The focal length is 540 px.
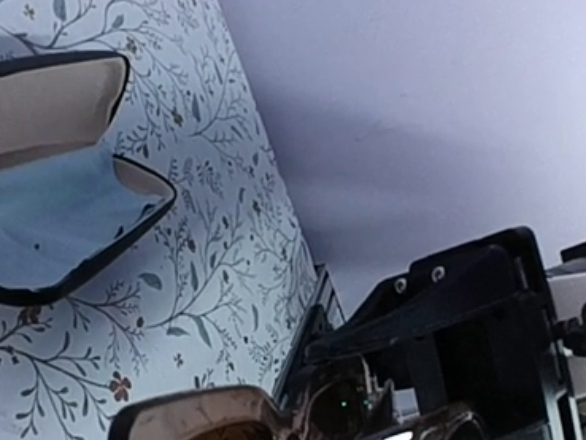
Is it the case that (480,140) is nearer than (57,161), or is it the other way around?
(57,161)

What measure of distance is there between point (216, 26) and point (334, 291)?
411mm

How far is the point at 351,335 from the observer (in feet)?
0.556

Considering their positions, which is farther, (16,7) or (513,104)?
(513,104)

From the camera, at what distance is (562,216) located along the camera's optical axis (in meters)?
0.693

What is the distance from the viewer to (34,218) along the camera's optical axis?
0.214m

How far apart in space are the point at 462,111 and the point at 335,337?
584mm

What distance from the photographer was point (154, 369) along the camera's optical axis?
12.26 inches

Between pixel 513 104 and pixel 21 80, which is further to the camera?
pixel 513 104

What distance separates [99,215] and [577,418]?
238 millimetres

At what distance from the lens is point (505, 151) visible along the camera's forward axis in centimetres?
68.8

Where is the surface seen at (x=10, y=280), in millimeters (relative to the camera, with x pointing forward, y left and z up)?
(176, 102, -22)

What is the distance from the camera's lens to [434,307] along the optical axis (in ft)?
0.583

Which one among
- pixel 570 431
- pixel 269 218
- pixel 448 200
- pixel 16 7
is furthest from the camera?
pixel 448 200

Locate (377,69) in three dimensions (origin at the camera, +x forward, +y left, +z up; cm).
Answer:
(69.6, -11.2, 20.0)

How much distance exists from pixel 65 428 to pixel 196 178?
10.44 inches

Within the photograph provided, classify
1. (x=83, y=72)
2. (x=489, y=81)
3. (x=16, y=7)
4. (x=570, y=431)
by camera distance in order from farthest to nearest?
(x=489, y=81), (x=16, y=7), (x=83, y=72), (x=570, y=431)

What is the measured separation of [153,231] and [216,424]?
0.898 feet

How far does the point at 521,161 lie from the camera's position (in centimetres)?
68.7

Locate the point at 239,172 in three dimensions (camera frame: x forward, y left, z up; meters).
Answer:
(0.564, 0.056, 0.050)

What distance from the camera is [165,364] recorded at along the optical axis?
0.325m

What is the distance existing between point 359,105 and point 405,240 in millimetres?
197

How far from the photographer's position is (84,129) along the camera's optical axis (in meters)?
0.281
